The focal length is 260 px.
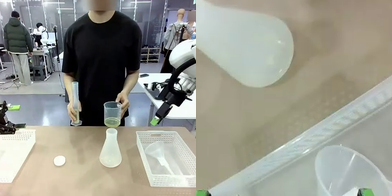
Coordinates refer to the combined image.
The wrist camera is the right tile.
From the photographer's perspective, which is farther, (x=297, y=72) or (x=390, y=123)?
(x=297, y=72)

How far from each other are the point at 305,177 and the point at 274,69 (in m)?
0.149

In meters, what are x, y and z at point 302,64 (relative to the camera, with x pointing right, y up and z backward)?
(0.012, 0.045, -0.348)

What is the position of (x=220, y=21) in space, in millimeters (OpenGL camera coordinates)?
(-70, 76, -237)

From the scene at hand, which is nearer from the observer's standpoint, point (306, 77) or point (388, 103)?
point (388, 103)

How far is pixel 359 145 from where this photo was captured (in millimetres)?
312

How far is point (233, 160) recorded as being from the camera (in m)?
0.378

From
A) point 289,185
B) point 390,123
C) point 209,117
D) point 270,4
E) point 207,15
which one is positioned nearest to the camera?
point 207,15

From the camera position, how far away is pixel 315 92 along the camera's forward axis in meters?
0.338

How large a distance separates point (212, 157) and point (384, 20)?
1.080 ft

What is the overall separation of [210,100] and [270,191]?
174mm

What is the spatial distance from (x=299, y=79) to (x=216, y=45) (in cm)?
13.3

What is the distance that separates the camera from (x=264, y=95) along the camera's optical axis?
1.198 feet

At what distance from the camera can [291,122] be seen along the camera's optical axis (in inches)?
13.68

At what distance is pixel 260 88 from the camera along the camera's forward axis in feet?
1.209

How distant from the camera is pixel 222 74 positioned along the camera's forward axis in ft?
1.300

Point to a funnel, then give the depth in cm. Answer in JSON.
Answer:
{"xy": [346, 182], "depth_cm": 31.2}

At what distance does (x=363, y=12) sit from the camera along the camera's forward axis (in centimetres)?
32.1
